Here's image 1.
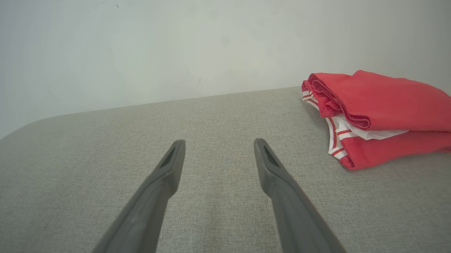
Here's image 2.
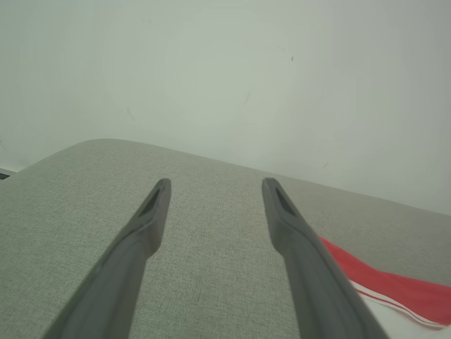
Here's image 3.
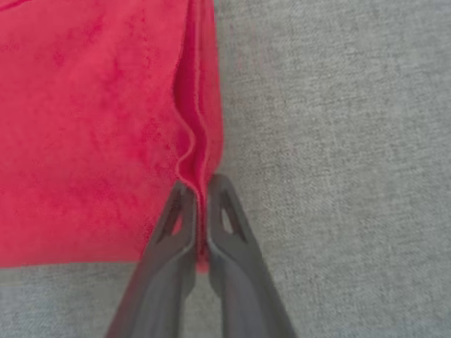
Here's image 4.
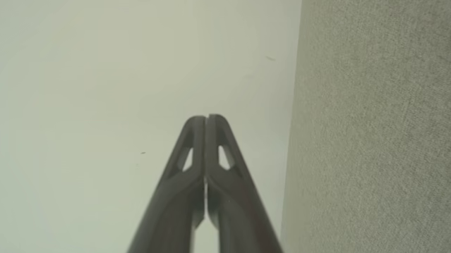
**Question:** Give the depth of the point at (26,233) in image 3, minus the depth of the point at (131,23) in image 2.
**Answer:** -0.428 metres

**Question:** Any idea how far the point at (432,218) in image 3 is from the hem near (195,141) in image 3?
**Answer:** Approximately 0.077 metres

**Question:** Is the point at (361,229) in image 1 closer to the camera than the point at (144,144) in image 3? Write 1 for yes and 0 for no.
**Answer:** 0

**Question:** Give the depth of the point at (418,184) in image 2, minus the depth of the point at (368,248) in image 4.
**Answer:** 0.391 metres

